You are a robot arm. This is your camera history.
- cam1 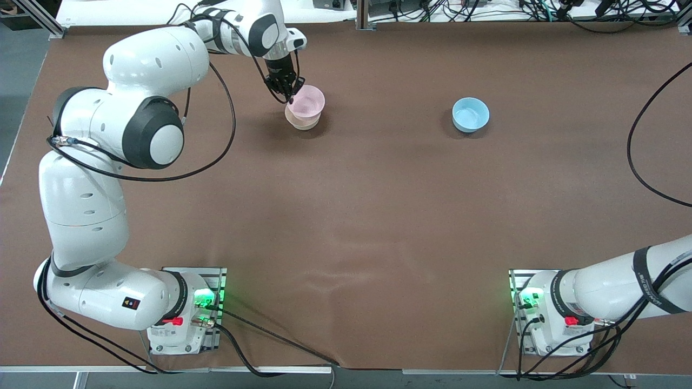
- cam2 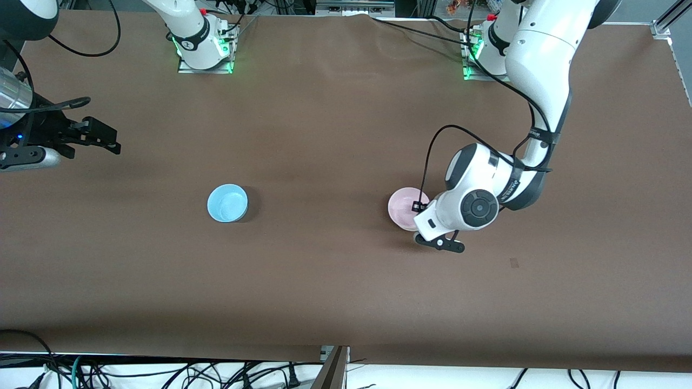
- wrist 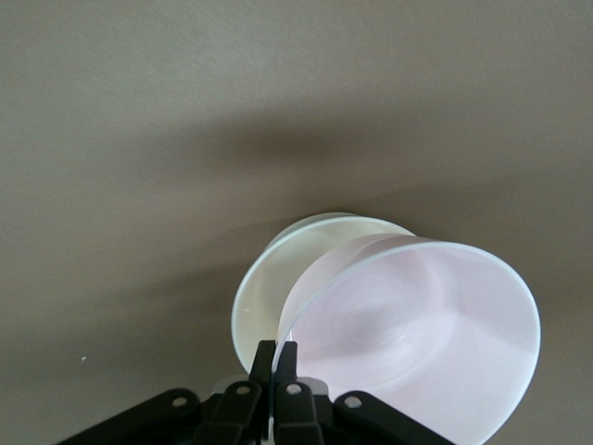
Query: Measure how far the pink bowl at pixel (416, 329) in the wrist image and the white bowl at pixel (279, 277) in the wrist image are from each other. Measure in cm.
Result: They're about 8.8 cm apart.
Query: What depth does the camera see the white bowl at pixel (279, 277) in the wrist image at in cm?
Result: I'd say 22.7 cm.
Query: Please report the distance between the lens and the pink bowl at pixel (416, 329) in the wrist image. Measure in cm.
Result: Around 21.0 cm.
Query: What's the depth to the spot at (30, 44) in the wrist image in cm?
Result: Maybe 17.5 cm.
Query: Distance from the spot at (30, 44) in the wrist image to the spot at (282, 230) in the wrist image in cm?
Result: Roughly 15.9 cm in a straight line.
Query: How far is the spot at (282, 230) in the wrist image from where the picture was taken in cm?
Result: Close to 22.3 cm.
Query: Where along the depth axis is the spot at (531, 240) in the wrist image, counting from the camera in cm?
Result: Approximately 24.5 cm.
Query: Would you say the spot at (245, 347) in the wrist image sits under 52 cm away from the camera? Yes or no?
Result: Yes.
